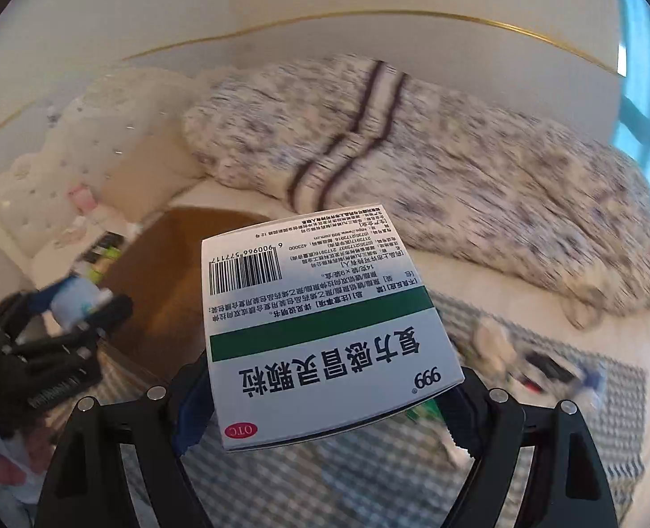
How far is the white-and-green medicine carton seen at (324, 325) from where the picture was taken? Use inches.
3.1 in
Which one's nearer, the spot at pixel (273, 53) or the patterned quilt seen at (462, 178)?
The patterned quilt seen at (462, 178)
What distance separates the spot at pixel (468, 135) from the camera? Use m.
0.642 m
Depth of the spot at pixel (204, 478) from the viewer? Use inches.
9.5 in
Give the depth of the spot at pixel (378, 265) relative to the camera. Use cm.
9.1 cm
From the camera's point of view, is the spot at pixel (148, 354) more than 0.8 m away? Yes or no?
No
